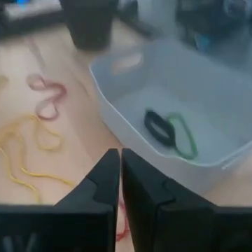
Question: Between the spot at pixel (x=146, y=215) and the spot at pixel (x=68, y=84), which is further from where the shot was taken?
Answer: the spot at pixel (x=68, y=84)

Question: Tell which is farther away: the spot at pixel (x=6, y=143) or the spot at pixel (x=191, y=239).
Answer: the spot at pixel (x=6, y=143)

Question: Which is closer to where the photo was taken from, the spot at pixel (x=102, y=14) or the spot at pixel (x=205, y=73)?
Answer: the spot at pixel (x=205, y=73)

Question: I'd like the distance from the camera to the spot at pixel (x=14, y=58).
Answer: about 0.449 m

